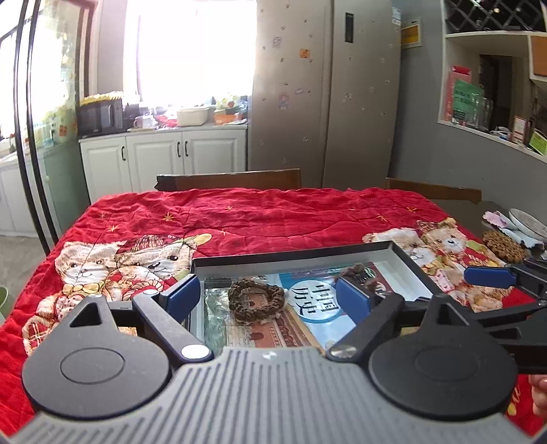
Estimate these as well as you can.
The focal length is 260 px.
Input: Is the brown scrunchie near column 274, row 293 more than 0.028 meters wide, edge to edge?
Output: Yes.
Input: I want to know how far the red quilt near column 238, row 221 is from the camera.
Output: Close to 0.511 meters.
Input: the depth at the brown scrunchie near column 274, row 293?
Output: 0.306 meters from the camera.
